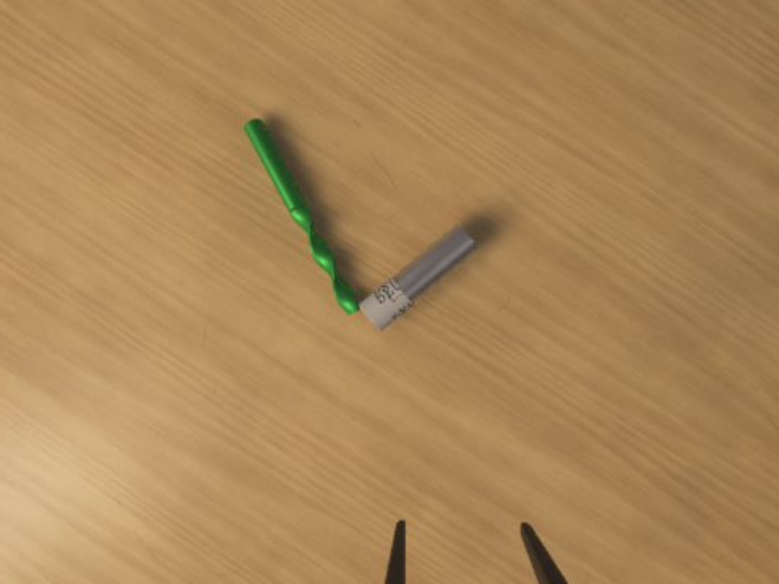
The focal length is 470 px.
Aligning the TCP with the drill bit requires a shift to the left.
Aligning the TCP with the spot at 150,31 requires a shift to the left.
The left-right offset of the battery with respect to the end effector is 9 mm to the left.
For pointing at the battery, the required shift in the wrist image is up.
